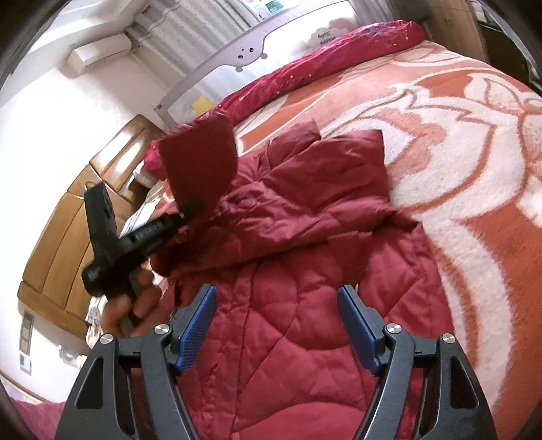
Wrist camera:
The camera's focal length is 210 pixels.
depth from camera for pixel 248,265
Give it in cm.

29.2 cm.

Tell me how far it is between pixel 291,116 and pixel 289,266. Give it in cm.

55.2 cm.

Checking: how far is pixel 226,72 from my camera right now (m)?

1.182 m.

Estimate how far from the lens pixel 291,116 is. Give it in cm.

60.8 cm.

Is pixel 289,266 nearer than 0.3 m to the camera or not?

Yep.

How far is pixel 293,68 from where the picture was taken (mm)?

735 mm.

